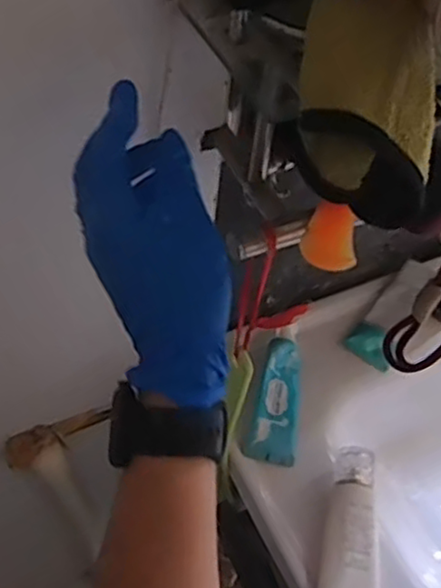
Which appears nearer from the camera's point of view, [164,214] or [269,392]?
[164,214]

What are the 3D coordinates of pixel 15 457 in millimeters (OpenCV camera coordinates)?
(-206, 165, 660)

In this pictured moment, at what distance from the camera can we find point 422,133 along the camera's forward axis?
1.053 ft

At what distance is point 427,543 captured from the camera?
0.672m

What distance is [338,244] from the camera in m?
0.406

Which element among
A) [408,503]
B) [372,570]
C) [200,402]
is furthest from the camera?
[408,503]

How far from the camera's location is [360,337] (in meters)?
0.702

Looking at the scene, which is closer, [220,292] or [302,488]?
[220,292]

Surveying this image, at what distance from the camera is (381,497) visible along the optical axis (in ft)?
2.281

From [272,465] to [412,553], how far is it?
17.3 centimetres

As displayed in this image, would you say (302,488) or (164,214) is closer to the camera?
(164,214)

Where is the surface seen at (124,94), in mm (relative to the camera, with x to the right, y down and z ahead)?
(-51, -105, 358)

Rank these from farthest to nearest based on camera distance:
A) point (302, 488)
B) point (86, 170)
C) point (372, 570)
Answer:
1. point (302, 488)
2. point (372, 570)
3. point (86, 170)

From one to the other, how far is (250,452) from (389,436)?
0.641 ft

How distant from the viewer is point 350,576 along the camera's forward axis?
0.539 meters

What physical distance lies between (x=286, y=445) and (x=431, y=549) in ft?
0.628

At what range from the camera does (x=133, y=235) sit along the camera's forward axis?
1.074 feet

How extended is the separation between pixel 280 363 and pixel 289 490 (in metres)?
0.124

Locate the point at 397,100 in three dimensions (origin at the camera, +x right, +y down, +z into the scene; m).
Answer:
(0.079, -0.086, 0.306)

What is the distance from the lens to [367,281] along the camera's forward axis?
2.503 ft

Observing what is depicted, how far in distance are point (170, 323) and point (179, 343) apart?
11mm

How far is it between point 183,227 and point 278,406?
0.360 metres

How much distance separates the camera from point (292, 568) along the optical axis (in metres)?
0.559
